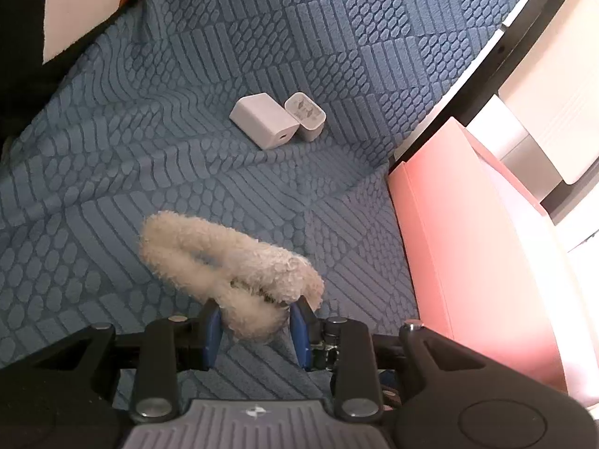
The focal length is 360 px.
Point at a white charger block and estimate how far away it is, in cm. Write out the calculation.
Position in the image: (259, 115)
Endpoints: (239, 99), (287, 141)
Span in pixels = √((287 − 239)² + (141 − 99)²) = 64 px
True span ≈ 6.5 cm
Distance from the camera = focal length × true span ÷ span in pixels = 360 × 6.5 ÷ 64 = 36.6 cm
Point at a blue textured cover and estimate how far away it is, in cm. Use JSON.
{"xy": [363, 21], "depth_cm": 32.5}
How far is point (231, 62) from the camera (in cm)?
35.7
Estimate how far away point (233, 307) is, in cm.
13.4
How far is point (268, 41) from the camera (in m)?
0.349
